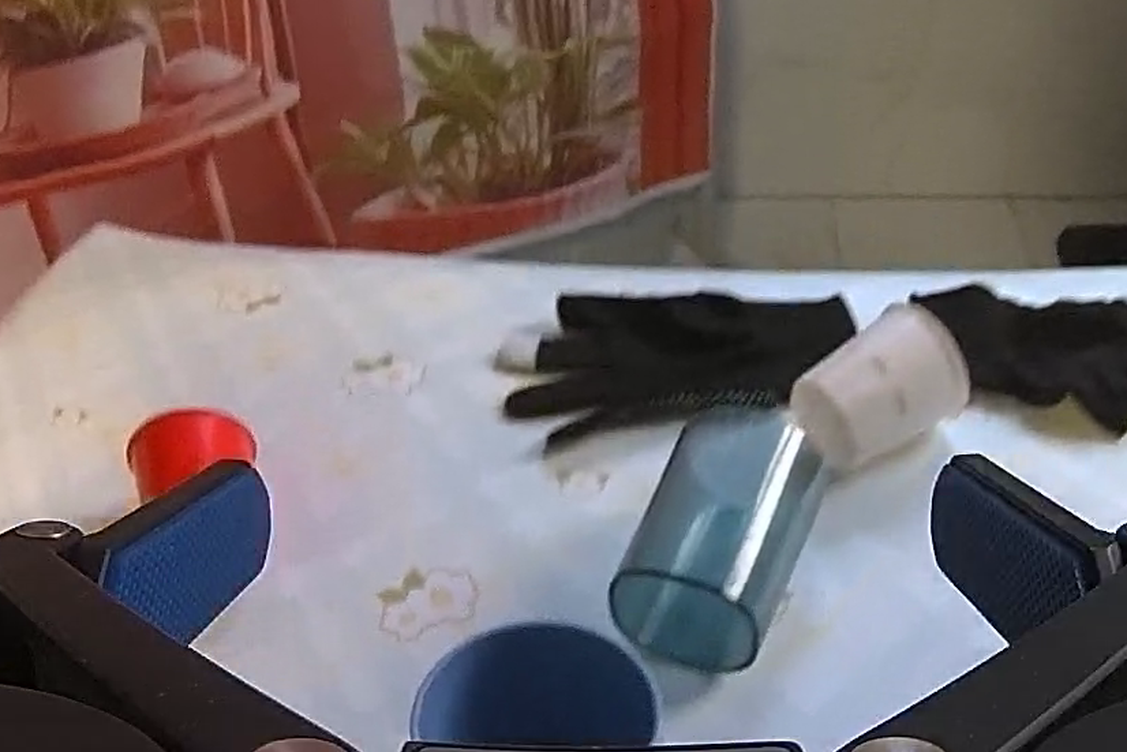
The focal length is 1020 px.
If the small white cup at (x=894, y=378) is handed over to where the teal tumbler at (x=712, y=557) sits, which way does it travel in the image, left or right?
Left
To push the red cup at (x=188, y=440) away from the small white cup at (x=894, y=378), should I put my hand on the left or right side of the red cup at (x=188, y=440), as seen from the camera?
Right
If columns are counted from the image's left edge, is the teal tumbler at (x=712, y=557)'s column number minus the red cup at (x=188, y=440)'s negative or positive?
Positive
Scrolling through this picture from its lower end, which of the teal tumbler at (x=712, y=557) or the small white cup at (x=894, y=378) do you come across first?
The teal tumbler
